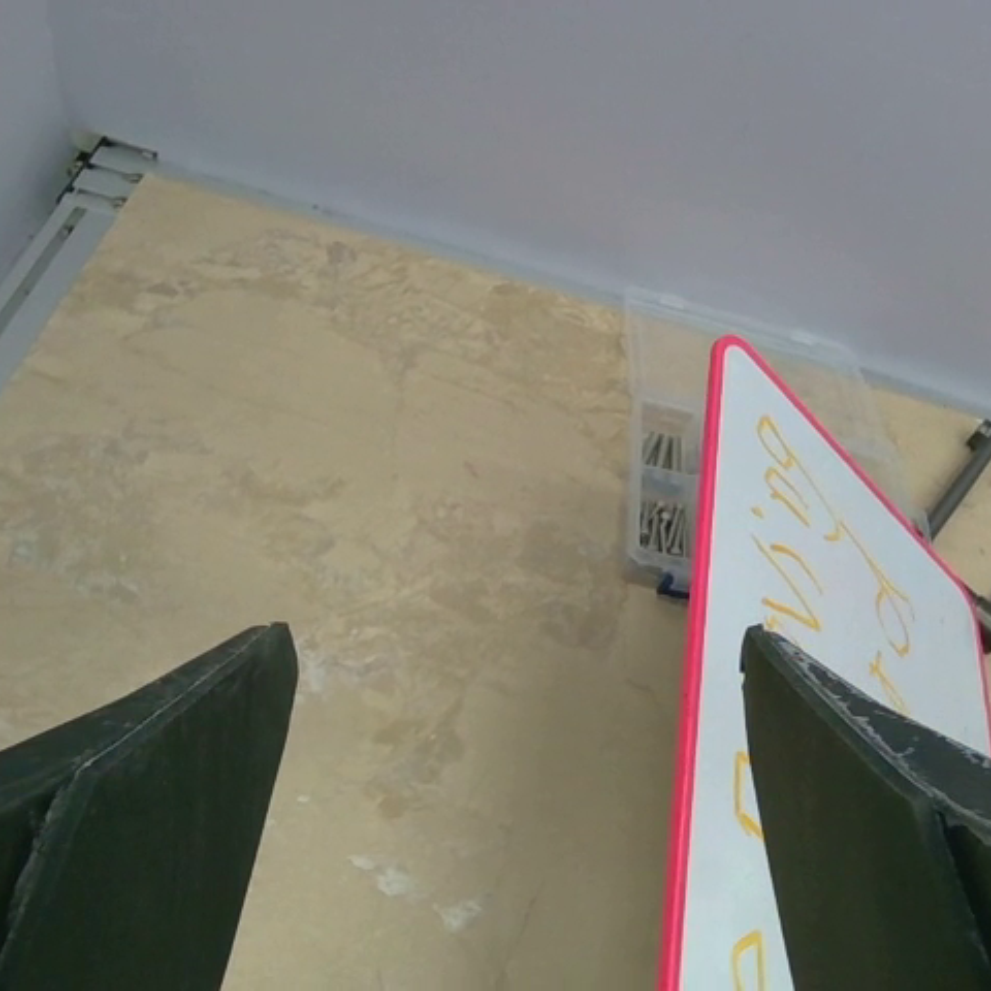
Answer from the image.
**Still short of the board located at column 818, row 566 after the jaws advance 40 centimeters straight ahead?**
no

**Quick one: lateral offset from the jaws to the board?**
I'd say 13.5 centimeters to the right.

